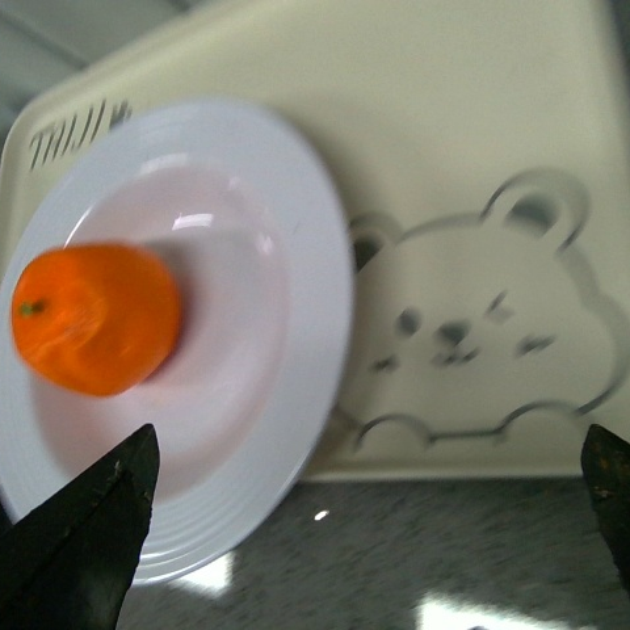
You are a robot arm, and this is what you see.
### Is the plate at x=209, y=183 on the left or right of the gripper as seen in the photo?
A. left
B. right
A

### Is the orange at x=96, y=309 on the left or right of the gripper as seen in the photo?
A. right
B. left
B

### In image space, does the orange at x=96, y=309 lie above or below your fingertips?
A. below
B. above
B

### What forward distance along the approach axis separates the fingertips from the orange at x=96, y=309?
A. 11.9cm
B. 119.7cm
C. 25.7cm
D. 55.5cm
A

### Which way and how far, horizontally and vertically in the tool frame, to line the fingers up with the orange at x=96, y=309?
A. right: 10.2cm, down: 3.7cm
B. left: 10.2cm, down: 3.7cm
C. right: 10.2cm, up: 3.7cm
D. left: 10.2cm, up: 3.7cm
B

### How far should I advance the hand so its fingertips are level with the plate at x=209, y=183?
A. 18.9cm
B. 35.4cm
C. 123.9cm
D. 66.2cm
A

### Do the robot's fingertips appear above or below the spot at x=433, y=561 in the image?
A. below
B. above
B

